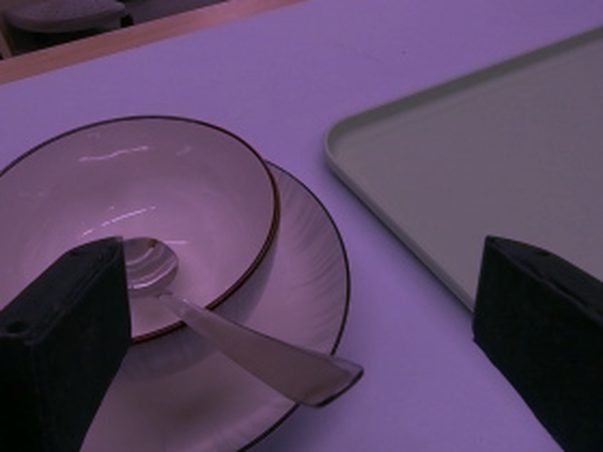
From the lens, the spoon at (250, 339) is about 9.9 cm away.
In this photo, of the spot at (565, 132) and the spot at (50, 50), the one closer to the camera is the spot at (565, 132).
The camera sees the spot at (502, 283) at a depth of 9.2 cm.
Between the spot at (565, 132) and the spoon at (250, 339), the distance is 29.6 cm.
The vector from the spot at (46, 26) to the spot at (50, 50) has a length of 138.8 cm.
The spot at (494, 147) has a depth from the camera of 30.7 cm.
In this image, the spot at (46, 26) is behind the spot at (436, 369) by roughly 134.6 cm.
